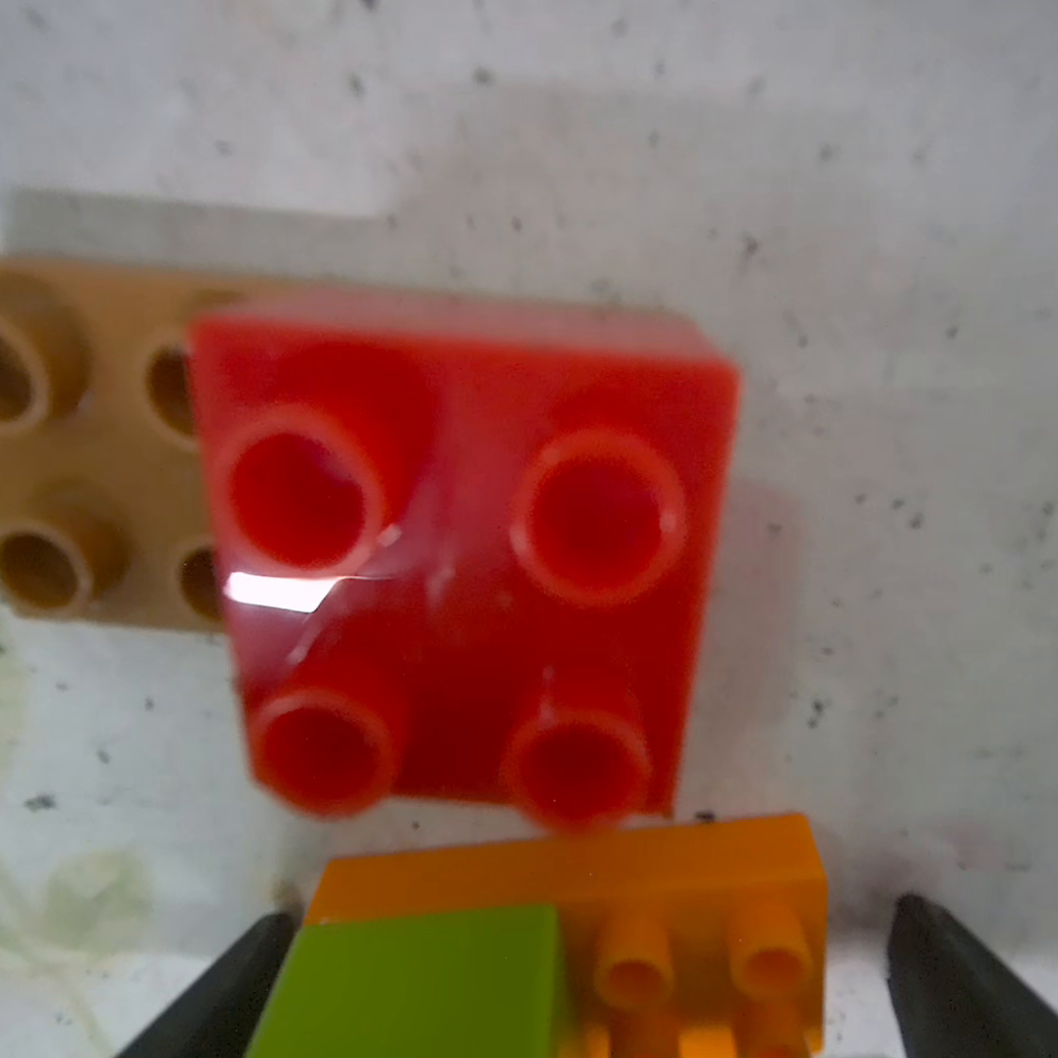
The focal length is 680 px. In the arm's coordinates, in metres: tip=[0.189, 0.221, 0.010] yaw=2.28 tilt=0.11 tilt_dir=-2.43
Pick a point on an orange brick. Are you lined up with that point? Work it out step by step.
Orange brick: pixel (679, 868)
Where the gripper would land: (596, 948)
Gap right in the image ~ 0.009 m
Gap up in the image ~ 0.020 m
Image right, in the arm's axes = (cos(yaw), sin(yaw)) = (cos(2.28), sin(2.28)) = (-0.651, 0.759)
Image up, in the arm's axes = (-sin(yaw), cos(yaw)) = (-0.759, -0.651)
Move = gap right * image right + gap up * image up = 0.009 * (-0.651, 0.759) + 0.020 * (-0.759, -0.651) = (-0.021, -0.006) m
Goal = tip + move = (0.189, 0.221) + (-0.021, -0.006) = (0.168, 0.215) m
Distance to move = sqrt((-0.021)**2 + (-0.006)**2) = 0.022 m
Lined up (within 0.02 m)? 0.022 >= 0.02, so no
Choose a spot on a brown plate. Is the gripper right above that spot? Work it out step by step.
Brown plate: pixel (50, 439)
Where the gripper would land: (596, 948)
Gap right in the image ~ -0.049 m
Gap up in the image ~ 0.069 m
Image right, in the arm's axes = (cos(yaw), sin(yaw)) = (cos(2.28), sin(2.28)) = (-0.651, 0.759)
Image up, in the arm's axes = (-sin(yaw), cos(yaw)) = (-0.759, -0.651)
Move = gap right * image right + gap up * image up = -0.049 * (-0.651, 0.759) + 0.069 * (-0.759, -0.651) = (-0.020, -0.082) m
Goal = tip + move = (0.189, 0.221) + (-0.020, -0.082) = (0.169, 0.139) m
Distance to move = sqrt((-0.020)**2 + (-0.082)**2) = 0.084 m
Lined up (within 0.02 m)? 0.084 >= 0.02, so no
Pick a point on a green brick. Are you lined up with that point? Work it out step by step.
Green brick: pixel (408, 998)
Where the gripper would land: (596, 948)
Gap right in the image ~ -0.020 m
Gap up in the image ~ 0.016 m (measured in the arm's xy plane; from this camera angle, the point appears below the landing spot)
Image right, in the arm's axes = (cos(yaw), sin(yaw)) = (cos(2.28), sin(2.28)) = (-0.651, 0.759)
Image up, in the arm's axes = (-sin(yaw), cos(yaw)) = (-0.759, -0.651)
Move = gap right * image right + gap up * image up = -0.020 * (-0.651, 0.759) + 0.016 * (-0.759, -0.651) = (0.001, -0.026) m
Goal = tip + move = (0.189, 0.221) + (0.001, -0.026) = (0.190, 0.195) m
Distance to move = sqrt(0.001**2 + (-0.026)**2) = 0.026 m
Lined up (within 0.02 m)? 0.026 >= 0.02, so no
